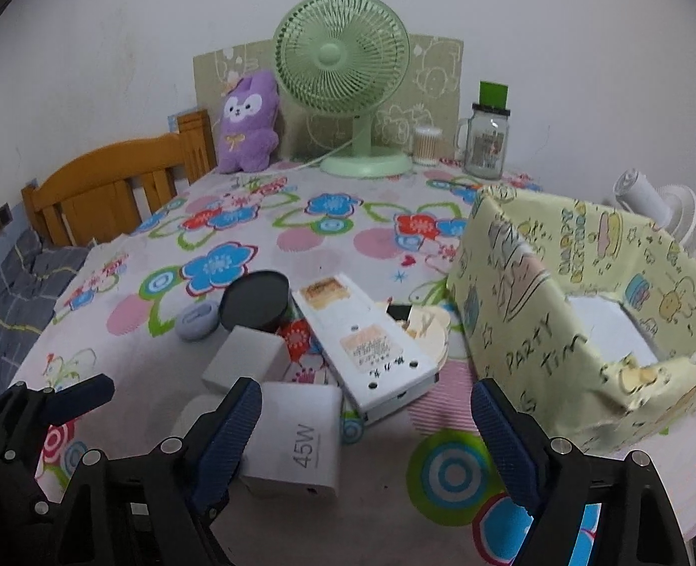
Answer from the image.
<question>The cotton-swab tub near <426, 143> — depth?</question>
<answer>54.2 centimetres.</answer>
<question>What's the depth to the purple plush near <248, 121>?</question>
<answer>52.0 centimetres.</answer>
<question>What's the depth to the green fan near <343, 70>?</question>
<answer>36.4 centimetres.</answer>
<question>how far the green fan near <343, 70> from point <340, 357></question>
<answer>39.8 centimetres.</answer>
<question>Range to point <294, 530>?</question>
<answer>11.2 centimetres.</answer>
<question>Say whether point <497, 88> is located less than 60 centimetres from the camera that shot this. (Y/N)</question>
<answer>Y.</answer>
